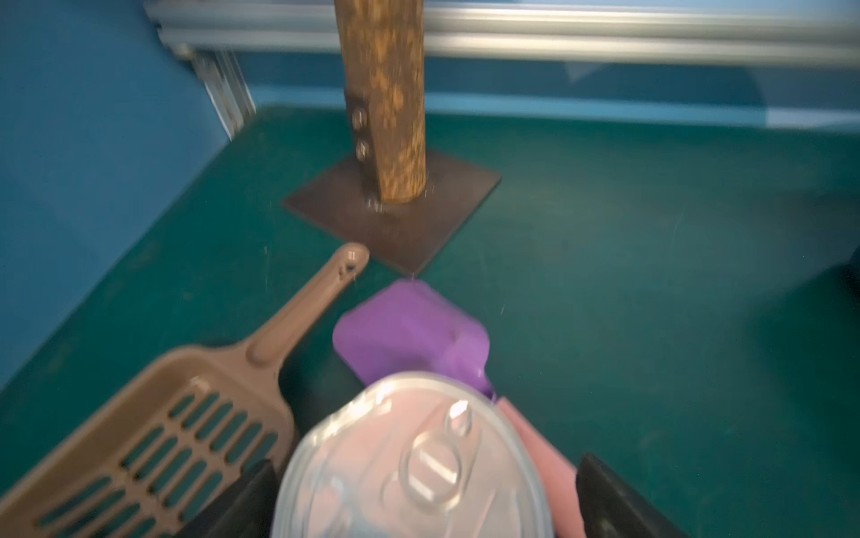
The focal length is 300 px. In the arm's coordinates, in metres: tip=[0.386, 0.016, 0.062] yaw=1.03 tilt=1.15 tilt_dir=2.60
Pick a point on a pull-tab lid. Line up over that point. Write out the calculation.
Pull-tab lid: pixel (414, 466)
Going straight down, the gripper lands at: (425, 456)
Gap right in the picture ≈ -0.004 m
Gap up in the picture ≈ -0.003 m
Picture right, in the arm's axes = (cos(yaw), sin(yaw)) = (cos(1.03), sin(1.03)) = (0.515, 0.857)
Picture up, in the arm's axes = (-sin(yaw), cos(yaw)) = (-0.857, 0.515)
Move = gap right × picture right + gap up × picture up = -0.004 × (0.515, 0.857) + (-0.003) × (-0.857, 0.515) = (0.001, -0.005) m
New position = tip + move = (0.386, 0.016) + (0.001, -0.005) = (0.387, 0.011) m
Length of the move = √(0.001² + (-0.005)²) = 0.005 m
Lined up before the move (within 0.02 m)? 0.005 < 0.02, so yes
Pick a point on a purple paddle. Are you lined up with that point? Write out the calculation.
Purple paddle: pixel (409, 335)
Going straight down, the gripper lands at: (425, 456)
Gap right in the picture ≈ -0.008 m
Gap up in the picture ≈ 0.060 m
Picture right, in the arm's axes = (cos(yaw), sin(yaw)) = (cos(1.03), sin(1.03)) = (0.515, 0.857)
Picture up, in the arm's axes = (-sin(yaw), cos(yaw)) = (-0.857, 0.515)
Move = gap right × picture right + gap up × picture up = -0.008 × (0.515, 0.857) + 0.060 × (-0.857, 0.515) = (-0.056, 0.024) m
New position = tip + move = (0.386, 0.016) + (-0.056, 0.024) = (0.330, 0.040) m
Length of the move = √((-0.056)² + 0.024²) = 0.061 m
Lined up (within 0.02 m)? 0.061 ≥ 0.02, so no
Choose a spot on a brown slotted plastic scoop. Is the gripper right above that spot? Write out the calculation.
Brown slotted plastic scoop: pixel (152, 442)
Going straight down, the gripper lands at: (425, 456)
Gap right in the picture ≈ -0.132 m
Gap up in the picture ≈ 0.016 m
Picture right, in the arm's axes = (cos(yaw), sin(yaw)) = (cos(1.03), sin(1.03)) = (0.515, 0.857)
Picture up, in the arm's axes = (-sin(yaw), cos(yaw)) = (-0.857, 0.515)
Move = gap right × picture right + gap up × picture up = -0.132 × (0.515, 0.857) + 0.016 × (-0.857, 0.515) = (-0.082, -0.105) m
New position = tip + move = (0.386, 0.016) + (-0.082, -0.105) = (0.304, -0.089) m
Length of the move = √((-0.082)² + (-0.105)²) = 0.133 m
Lined up (within 0.02 m)? 0.133 ≥ 0.02, so no
